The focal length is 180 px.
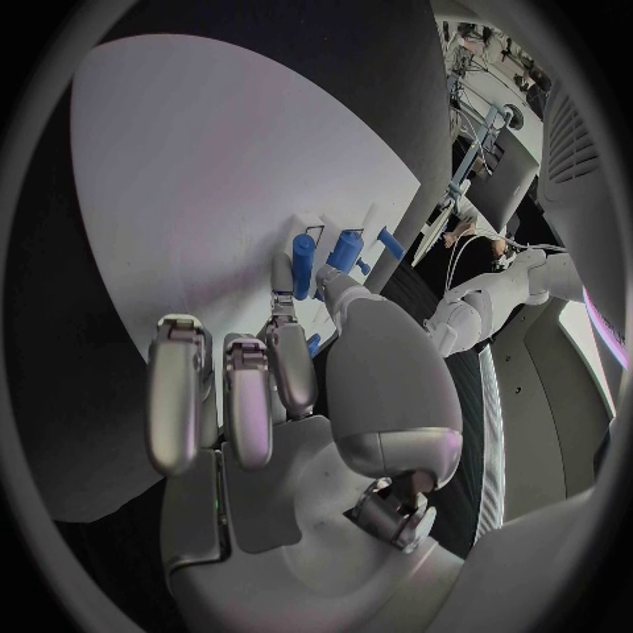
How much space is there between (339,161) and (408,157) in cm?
13.9

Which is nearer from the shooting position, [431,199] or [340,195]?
[340,195]

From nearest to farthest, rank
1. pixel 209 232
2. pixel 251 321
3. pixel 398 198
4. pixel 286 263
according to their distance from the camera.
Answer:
pixel 209 232, pixel 286 263, pixel 251 321, pixel 398 198

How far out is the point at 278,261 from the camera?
121mm

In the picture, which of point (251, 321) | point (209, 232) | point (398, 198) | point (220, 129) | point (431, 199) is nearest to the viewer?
point (220, 129)

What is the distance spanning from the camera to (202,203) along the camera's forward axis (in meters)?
0.066

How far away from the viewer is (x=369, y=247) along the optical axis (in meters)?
0.244

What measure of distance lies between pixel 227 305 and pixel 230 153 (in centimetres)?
8.4

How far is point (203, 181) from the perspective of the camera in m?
0.060

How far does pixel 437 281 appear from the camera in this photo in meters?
2.091

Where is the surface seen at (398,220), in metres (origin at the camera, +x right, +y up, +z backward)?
(0.160, 0.138, -0.283)

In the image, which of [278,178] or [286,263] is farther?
[286,263]

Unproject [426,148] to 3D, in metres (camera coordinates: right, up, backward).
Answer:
(0.173, 0.201, -0.187)

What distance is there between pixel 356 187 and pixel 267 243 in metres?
0.093

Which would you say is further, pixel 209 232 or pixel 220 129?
pixel 209 232

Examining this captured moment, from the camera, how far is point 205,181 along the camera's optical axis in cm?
6.1

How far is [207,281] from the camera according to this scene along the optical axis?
3.76 inches

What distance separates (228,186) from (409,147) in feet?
0.700

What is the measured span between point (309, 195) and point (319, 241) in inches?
1.21

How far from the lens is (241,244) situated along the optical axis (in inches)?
3.88

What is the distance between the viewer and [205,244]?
8.0 cm

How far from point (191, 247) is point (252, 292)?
6.3 centimetres

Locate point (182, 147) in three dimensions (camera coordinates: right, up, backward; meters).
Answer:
(-0.049, 0.052, -0.045)
